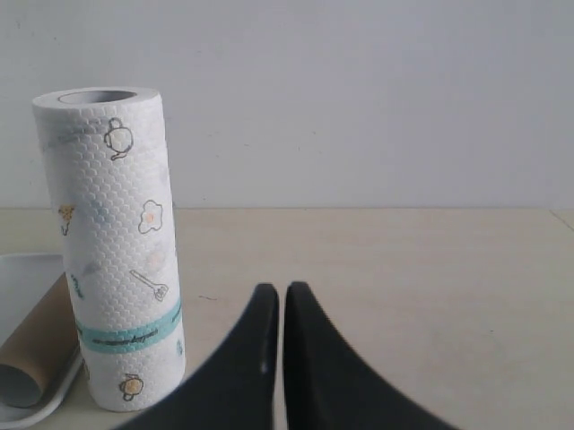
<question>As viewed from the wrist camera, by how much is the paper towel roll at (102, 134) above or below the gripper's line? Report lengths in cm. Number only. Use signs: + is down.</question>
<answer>-1.0</answer>
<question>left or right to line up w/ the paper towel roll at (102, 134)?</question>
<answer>left</answer>
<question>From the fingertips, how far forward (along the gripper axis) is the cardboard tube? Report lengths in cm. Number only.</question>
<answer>20.1</answer>
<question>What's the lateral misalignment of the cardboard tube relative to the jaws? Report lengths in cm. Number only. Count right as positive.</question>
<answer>-20.5</answer>
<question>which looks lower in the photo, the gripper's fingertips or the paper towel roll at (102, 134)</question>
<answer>the gripper's fingertips</answer>
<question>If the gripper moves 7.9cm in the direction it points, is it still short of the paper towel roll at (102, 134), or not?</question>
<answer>yes</answer>
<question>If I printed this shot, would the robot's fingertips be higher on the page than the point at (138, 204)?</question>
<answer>no</answer>
